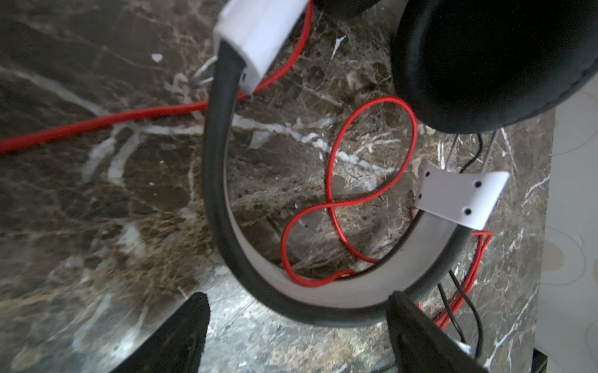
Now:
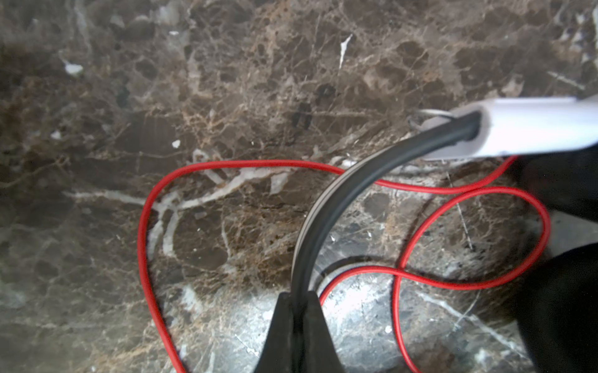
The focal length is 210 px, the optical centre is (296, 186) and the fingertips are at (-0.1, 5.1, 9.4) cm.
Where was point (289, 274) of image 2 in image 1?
[250, 231]
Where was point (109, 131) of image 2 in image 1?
[63, 2]
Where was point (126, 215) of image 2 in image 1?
[62, 117]
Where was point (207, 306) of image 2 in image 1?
[152, 252]
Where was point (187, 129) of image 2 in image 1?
[174, 47]
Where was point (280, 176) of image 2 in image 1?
[263, 133]
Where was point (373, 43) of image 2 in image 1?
[358, 51]
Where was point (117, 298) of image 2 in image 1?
[16, 222]
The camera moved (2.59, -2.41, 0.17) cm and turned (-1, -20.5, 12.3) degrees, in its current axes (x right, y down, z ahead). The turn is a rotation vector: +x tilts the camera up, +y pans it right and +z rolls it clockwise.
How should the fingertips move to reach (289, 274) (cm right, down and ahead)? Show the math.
In image 1: (250, 231)
Lens distortion: small
Corrected for the turn = (250, 231) rotated by (1, 20.5, -12.3) degrees = (336, 228)
Shift in x = 336 - 289 = 47 px
Pixels from centre = 336 - 296 = 40 px
Depth = (focal length · move right - pixels from centre · move ahead) / shift = (210 · 2.59 - 40 · 0.17) / 47 = (543.9 - 6.8) / 47 = 537.1 / 47 = 11.4 cm
Right of the camera ≈ -0.4 cm
Down from the camera ≈ 4.5 cm
Offset = (right, down, depth) - fingertips = (-0.4, 4.5, 11.4) - (-0.1, 5.1, 9.4) = (-0.3, -0.6, 2.0) cm
Between the fingers? no
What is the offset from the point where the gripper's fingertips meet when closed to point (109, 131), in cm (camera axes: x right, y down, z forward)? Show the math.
In image 1: (63, 2)
Lens distortion: small
Corrected for the turn = (63, 2) rotated by (1, 20.5, -12.3) degrees = (162, 79)
Shift in x = 162 - 109 = 53 px
Pixels from centre = 162 - 296 = -134 px
Depth = (focal length · move right - pixels from centre · move ahead) / shift = (210 · 2.59 - (-134) · 0.17) / 53 = (543.9 - (-22.78)) / 53 = 566.68 / 53 = 10.7 cm
Right of the camera ≈ -9.6 cm
Down from the camera ≈ -2.6 cm
Offset = (right, down, depth) - fingertips = (-9.6, -2.6, 10.7) - (-0.1, 5.1, 9.4) = (-9.5, -7.7, 1.3) cm
Between the fingers? no
